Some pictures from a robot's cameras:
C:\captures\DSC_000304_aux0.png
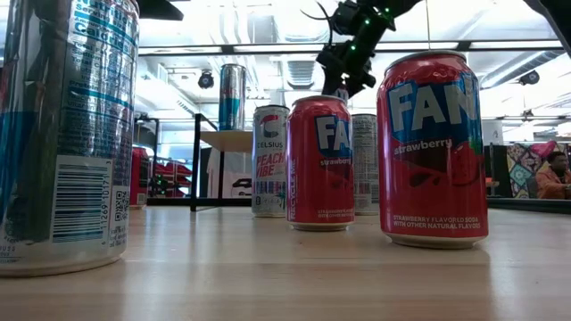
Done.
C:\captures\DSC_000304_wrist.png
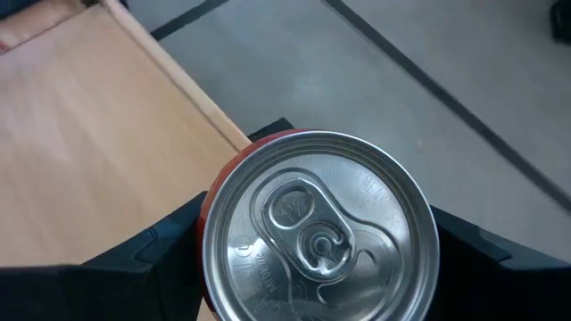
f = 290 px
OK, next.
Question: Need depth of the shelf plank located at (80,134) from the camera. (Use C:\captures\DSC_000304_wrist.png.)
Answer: 23 centimeters

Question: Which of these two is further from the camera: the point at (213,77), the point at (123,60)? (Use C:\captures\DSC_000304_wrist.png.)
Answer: the point at (213,77)

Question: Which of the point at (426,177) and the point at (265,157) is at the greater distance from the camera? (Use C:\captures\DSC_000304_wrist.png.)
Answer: the point at (426,177)

